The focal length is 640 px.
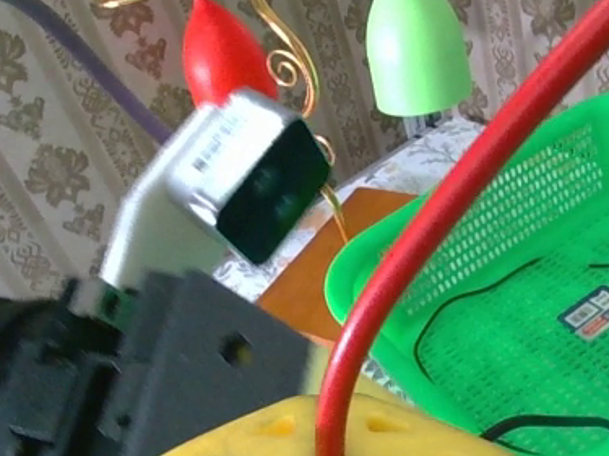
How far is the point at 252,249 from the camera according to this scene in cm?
19.6

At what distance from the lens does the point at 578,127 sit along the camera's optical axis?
0.577m

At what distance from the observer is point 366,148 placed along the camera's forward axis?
2.884ft

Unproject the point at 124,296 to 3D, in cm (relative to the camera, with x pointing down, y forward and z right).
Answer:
(1.7, 16.2, -4.5)

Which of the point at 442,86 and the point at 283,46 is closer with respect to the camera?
the point at 442,86

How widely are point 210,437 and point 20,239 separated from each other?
66.8 cm

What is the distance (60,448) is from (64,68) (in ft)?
1.899

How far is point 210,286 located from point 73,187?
607mm

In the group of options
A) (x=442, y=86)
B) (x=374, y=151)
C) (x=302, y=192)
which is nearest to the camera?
(x=302, y=192)

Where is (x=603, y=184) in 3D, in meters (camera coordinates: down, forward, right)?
(-0.043, 0.605, 0.290)

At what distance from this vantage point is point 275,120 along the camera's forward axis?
183 mm

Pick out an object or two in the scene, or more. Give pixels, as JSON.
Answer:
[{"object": "red cable", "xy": [494, 138]}]

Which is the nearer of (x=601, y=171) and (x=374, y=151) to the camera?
(x=601, y=171)

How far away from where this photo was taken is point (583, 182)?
0.597m

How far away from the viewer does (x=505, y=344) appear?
1.690 ft

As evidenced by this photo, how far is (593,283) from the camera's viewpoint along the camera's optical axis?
53.2 cm

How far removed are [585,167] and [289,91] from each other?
356 mm

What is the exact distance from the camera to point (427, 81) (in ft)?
1.587
